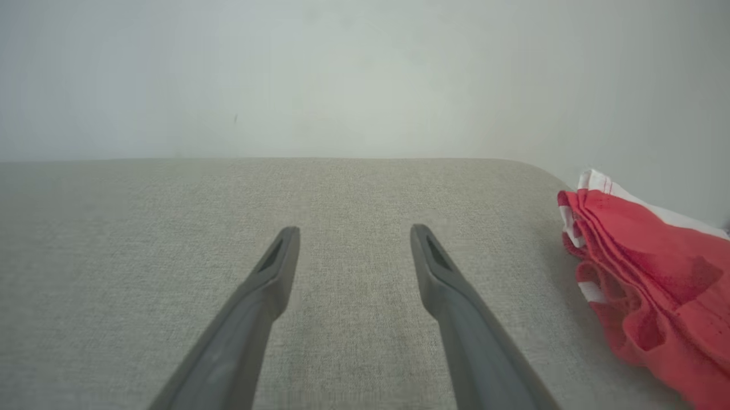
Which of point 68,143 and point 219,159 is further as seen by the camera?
point 68,143

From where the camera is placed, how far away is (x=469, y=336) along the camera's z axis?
0.222ft

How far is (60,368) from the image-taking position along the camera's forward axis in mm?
139

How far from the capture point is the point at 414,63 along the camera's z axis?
17.65 inches

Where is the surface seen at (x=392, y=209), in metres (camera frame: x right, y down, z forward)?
(0.025, -0.017, 0.266)

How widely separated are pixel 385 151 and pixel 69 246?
1.484 feet

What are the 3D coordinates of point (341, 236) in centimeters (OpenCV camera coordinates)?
(-2.0, 0.8, 23.1)

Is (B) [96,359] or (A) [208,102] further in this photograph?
(A) [208,102]

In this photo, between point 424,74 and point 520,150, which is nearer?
point 424,74

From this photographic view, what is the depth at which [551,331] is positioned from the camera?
0.584 feet

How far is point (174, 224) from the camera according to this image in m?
0.232

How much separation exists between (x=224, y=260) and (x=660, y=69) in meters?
0.749

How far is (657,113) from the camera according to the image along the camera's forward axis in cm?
51.4

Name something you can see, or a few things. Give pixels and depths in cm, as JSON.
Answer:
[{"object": "garment", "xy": [644, 267], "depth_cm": 15.3}]

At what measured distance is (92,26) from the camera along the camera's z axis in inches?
14.99

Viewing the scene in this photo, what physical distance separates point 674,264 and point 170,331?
28.9cm

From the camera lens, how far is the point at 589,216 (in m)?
0.194

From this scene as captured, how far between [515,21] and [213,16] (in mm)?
455
